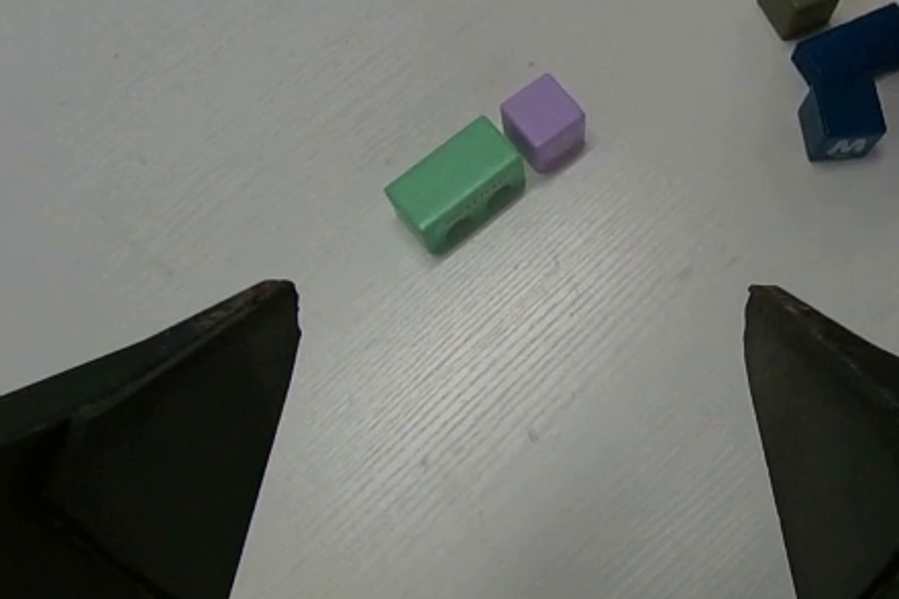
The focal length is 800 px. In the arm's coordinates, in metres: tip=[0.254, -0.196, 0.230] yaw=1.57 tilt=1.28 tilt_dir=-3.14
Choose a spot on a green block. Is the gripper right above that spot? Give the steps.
Green block: pixel (467, 182)
Going straight down, the gripper lands at: (534, 444)
Offset right in the image ≈ -0.031 m
Offset up in the image ≈ 0.111 m
Image right, in the arm's axes = (cos(yaw), sin(yaw)) = (cos(1.57), sin(1.57)) = (0.001, 1.000)
Image up, in the arm's axes = (-sin(yaw), cos(yaw)) = (-1.000, 0.001)
Move = offset right · image right + offset up · image up = -0.031 · (0.001, 1.000) + 0.111 · (-1.000, 0.001) = (-0.111, -0.031) m
Goal = tip + move = (0.254, -0.196) + (-0.111, -0.031) = (0.143, -0.227) m
Distance to move = √((-0.111)² + (-0.031)²) = 0.115 m
Lined up (within 0.02 m)? 0.115 ≥ 0.02, so no
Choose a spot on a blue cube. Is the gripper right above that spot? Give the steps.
Blue cube: pixel (842, 123)
Going straight down, the gripper lands at: (534, 444)
Offset right in the image ≈ 0.143 m
Offset up in the image ≈ 0.141 m
Image right, in the arm's axes = (cos(yaw), sin(yaw)) = (cos(1.57), sin(1.57)) = (0.001, 1.000)
Image up, in the arm's axes = (-sin(yaw), cos(yaw)) = (-1.000, 0.001)
Move = offset right · image right + offset up · image up = 0.143 · (0.001, 1.000) + 0.141 · (-1.000, 0.001) = (-0.141, 0.143) m
Goal = tip + move = (0.254, -0.196) + (-0.141, 0.143) = (0.113, -0.053) m
Distance to move = √((-0.141)² + 0.143²) = 0.201 m
Lined up (within 0.02 m)? 0.201 ≥ 0.02, so no
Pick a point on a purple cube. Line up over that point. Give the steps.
Purple cube: pixel (545, 123)
Going straight down, the gripper lands at: (534, 444)
Offset right in the image ≈ 0.004 m
Offset up in the image ≈ 0.140 m
Image right, in the arm's axes = (cos(yaw), sin(yaw)) = (cos(1.57), sin(1.57)) = (0.001, 1.000)
Image up, in the arm's axes = (-sin(yaw), cos(yaw)) = (-1.000, 0.001)
Move = offset right · image right + offset up · image up = 0.004 · (0.001, 1.000) + 0.140 · (-1.000, 0.001) = (-0.140, 0.004) m
Goal = tip + move = (0.254, -0.196) + (-0.140, 0.004) = (0.114, -0.192) m
Distance to move = √((-0.140)² + 0.004²) = 0.140 m
Already lined up (within 0.02 m)? 0.140 ≥ 0.02, so no
